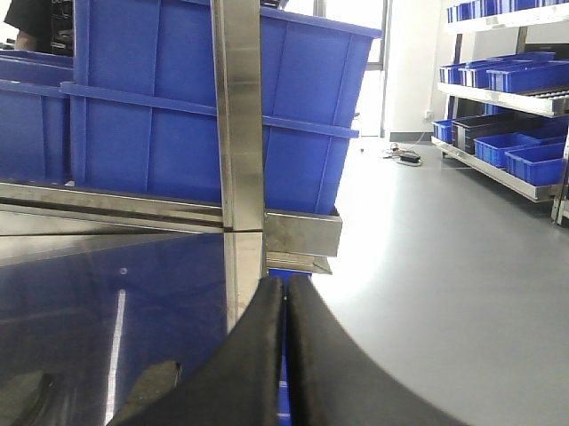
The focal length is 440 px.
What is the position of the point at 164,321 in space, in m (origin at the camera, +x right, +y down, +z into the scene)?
(-0.118, 0.121, 0.438)

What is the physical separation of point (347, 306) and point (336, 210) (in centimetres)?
145.4

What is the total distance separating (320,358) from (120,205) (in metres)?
0.678

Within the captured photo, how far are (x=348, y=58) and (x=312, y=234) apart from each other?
29.3 cm

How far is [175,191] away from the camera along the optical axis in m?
0.744

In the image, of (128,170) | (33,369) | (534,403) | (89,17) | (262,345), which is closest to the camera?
(262,345)

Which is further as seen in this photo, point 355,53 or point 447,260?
point 447,260

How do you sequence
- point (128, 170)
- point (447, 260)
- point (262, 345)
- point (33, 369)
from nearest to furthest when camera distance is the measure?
point (262, 345) → point (33, 369) → point (128, 170) → point (447, 260)

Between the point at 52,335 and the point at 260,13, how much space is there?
0.488 m

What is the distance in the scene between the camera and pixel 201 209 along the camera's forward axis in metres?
0.706

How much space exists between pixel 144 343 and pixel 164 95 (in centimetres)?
42.0

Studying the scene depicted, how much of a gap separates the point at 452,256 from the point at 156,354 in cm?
248.6

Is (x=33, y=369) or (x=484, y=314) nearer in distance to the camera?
(x=33, y=369)

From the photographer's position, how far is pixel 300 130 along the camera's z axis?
71.8 cm

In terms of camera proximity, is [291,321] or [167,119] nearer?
[291,321]

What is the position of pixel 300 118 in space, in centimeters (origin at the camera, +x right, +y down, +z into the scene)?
(2.8, -13.6, 72.3)

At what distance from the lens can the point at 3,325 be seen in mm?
433

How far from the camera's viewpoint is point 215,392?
6.6 centimetres

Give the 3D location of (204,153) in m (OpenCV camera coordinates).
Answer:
(-0.132, -0.079, 0.725)

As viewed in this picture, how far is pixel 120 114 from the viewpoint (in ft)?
2.295

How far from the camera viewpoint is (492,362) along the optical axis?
1736 mm

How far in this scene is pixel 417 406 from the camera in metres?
0.062

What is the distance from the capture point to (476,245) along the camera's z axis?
2725mm
